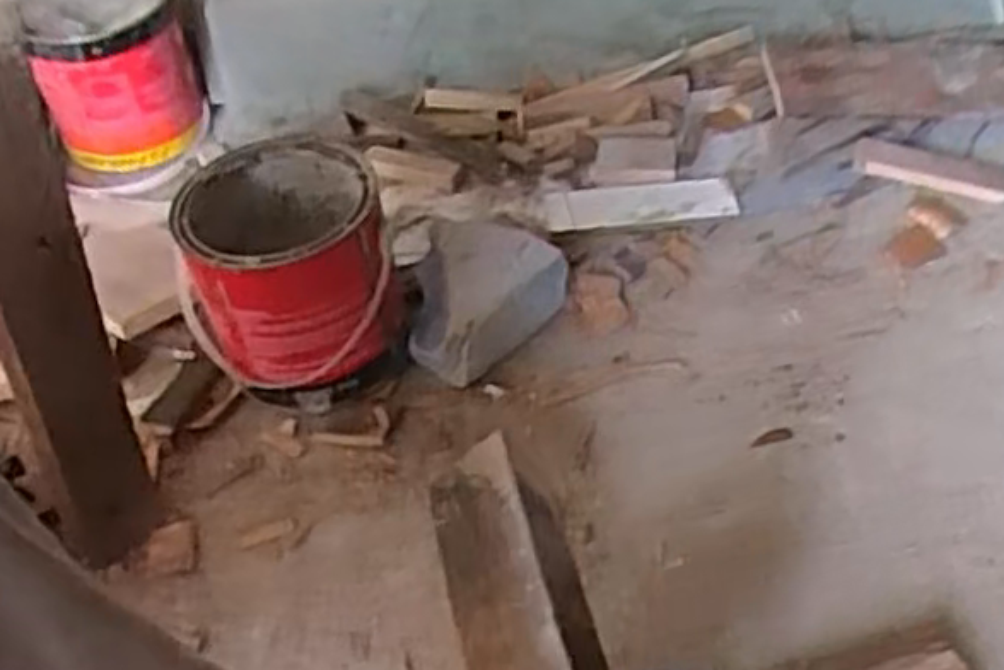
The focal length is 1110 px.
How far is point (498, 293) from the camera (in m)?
0.881
